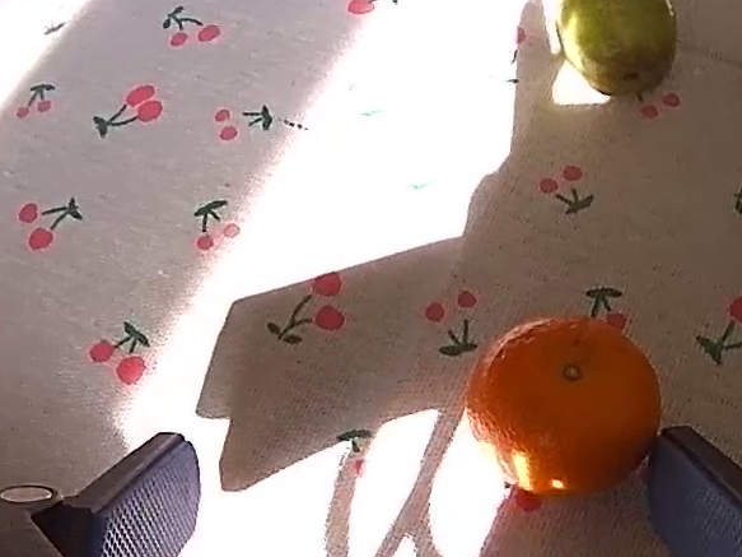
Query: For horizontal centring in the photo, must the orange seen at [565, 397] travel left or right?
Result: Left
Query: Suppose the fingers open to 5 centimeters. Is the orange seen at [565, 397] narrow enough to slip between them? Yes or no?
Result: Yes
